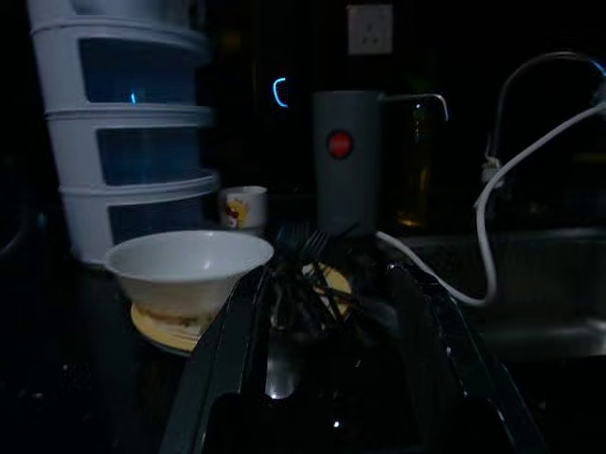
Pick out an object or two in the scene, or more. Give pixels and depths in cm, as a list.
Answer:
- yellow-rimmed plate (166, 326): 32.5 cm

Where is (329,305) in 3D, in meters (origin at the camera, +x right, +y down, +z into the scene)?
(0.017, 0.074, 0.354)

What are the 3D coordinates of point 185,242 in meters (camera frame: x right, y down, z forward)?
(-0.142, 0.020, 0.439)

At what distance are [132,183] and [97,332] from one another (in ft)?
0.72

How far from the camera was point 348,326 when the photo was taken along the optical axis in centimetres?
35.8

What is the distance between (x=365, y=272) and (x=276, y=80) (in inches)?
16.56

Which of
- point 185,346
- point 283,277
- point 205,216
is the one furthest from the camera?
point 205,216

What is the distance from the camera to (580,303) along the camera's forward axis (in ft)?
2.44

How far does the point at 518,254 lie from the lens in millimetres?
709

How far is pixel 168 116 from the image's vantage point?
0.50m

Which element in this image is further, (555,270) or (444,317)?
(555,270)

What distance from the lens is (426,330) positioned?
0.273ft

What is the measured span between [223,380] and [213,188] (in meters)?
0.53

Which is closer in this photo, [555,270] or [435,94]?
[435,94]

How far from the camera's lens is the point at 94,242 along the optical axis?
510mm

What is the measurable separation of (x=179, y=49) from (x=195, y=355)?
0.53m

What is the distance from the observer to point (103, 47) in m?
0.47

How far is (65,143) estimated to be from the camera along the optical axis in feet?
1.59
